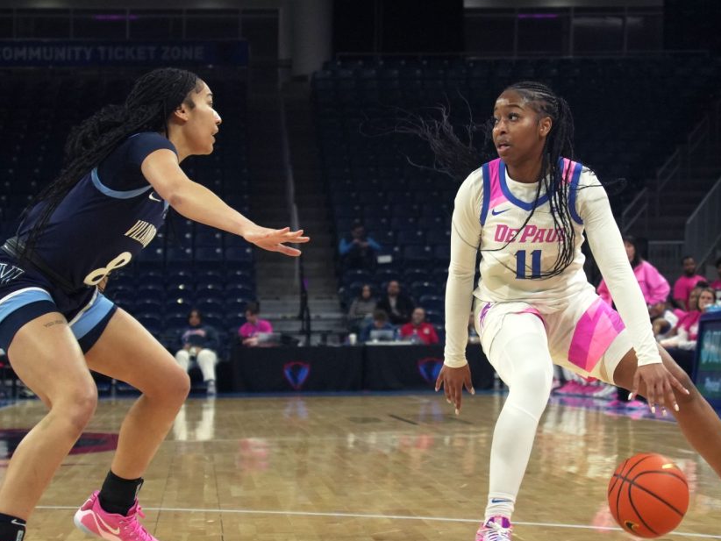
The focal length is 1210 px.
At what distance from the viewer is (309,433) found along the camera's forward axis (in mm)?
10513

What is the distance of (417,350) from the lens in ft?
57.7

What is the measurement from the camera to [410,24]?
2696cm

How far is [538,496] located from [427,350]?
11.4m

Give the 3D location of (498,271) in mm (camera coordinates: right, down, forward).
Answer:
(540, 3, 4728)

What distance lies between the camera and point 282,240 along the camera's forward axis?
3694 mm

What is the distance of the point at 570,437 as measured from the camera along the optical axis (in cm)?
973

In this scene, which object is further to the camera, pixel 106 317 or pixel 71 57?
pixel 71 57

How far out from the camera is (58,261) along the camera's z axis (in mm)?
4261

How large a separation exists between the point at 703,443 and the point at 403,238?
16.4 meters

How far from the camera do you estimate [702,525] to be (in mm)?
5199

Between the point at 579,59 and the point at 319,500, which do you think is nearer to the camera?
the point at 319,500

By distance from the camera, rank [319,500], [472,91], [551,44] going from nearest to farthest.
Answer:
[319,500] → [472,91] → [551,44]

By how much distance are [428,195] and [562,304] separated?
17718 mm

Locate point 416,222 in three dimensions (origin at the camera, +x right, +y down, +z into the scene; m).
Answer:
(0.99, -0.85, 21.48)

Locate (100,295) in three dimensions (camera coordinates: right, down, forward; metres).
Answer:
(-0.98, 0.09, 4.59)

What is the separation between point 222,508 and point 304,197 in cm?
1832

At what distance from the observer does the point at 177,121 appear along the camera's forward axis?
14.5 ft

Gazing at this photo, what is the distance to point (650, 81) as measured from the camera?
81.2 feet

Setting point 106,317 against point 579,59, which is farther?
point 579,59

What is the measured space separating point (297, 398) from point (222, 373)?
2.04 m

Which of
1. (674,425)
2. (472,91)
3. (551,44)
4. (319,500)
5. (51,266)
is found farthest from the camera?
(551,44)

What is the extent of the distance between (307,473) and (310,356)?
398 inches
